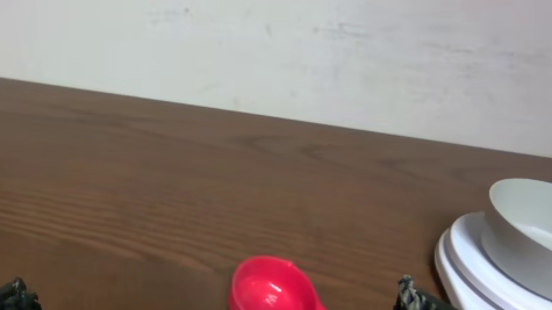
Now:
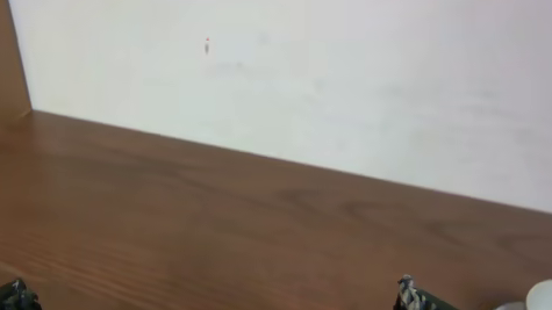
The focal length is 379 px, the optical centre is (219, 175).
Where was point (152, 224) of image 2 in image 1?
[98, 169]
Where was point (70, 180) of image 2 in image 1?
[2, 133]
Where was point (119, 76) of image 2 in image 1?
[56, 27]
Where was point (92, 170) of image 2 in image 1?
[28, 123]
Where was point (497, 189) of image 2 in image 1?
[445, 130]
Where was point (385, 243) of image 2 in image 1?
[344, 178]
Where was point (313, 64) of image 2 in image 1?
[262, 5]
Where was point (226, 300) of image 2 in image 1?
[182, 233]
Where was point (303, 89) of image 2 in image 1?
[254, 33]
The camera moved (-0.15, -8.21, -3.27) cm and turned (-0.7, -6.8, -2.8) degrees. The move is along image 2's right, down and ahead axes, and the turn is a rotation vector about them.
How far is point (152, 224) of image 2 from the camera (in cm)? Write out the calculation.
Same point in image 1: (98, 169)
Lens distortion: small
Corrected for the turn = (98, 169) rotated by (0.7, 6.8, 2.8) degrees = (146, 160)
Parallax in y = 160 - 224 = -64 px
Pixels from centre = 160 - 175 = -15 px
Depth = (focal length · move down - pixels from centre · move ahead) / parallax = (379 · (-8.21) - (-15) · (-3.27)) / (-64) = (-3111.59 - 49.05) / (-64) = -3160.64 / (-64) = 49.4 cm
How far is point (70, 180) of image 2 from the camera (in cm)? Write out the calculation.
Same point in image 1: (2, 133)
Lens distortion: small
Corrected for the turn = (2, 133) rotated by (0.7, 6.8, 2.8) degrees = (60, 122)
Parallax in y = 122 - 180 = -58 px
Pixels from centre = 122 - 175 = -53 px
Depth = (focal length · move down - pixels from centre · move ahead) / parallax = (379 · (-8.21) - (-53) · (-3.27)) / (-58) = (-3111.59 - 173.31) / (-58) = -3284.9 / (-58) = 56.6 cm
